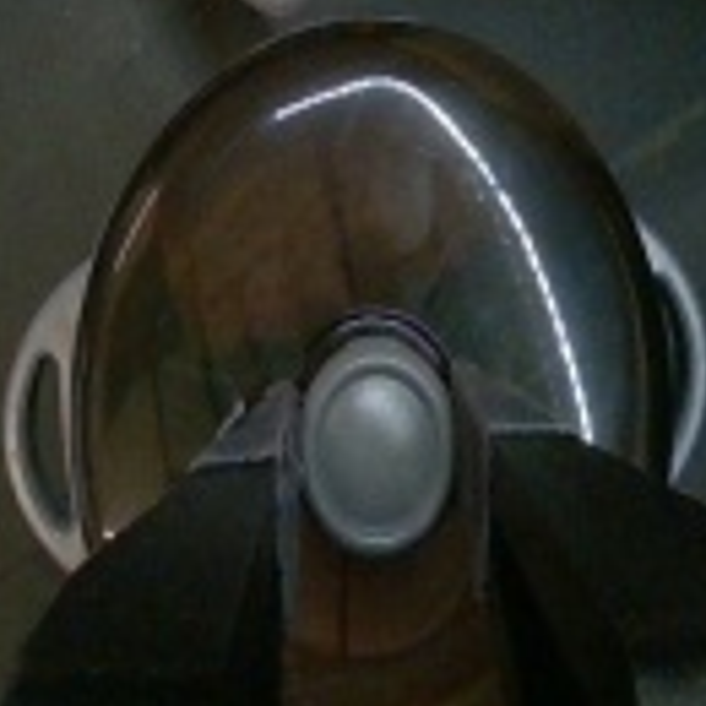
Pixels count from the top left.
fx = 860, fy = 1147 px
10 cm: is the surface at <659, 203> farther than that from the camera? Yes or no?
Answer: yes
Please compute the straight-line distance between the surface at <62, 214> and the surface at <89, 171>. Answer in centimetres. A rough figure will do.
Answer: 1 cm
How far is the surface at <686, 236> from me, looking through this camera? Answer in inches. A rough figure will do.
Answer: 9 in
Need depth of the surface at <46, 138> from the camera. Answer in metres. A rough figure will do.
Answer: 0.22 m
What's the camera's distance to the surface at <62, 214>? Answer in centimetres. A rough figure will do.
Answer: 22 cm
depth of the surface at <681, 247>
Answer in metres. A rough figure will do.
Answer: 0.22 m
